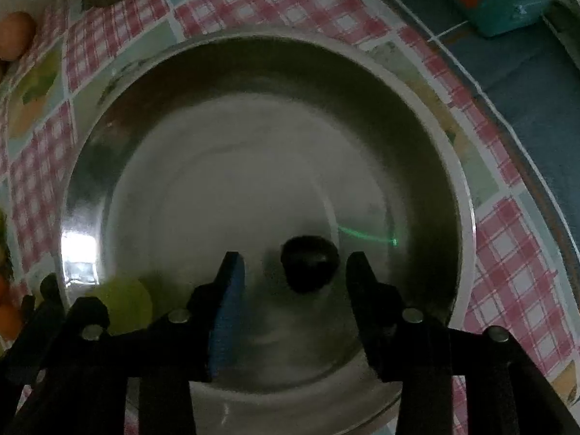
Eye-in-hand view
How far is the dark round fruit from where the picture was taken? 130 mm.
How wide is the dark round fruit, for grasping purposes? 27 mm.
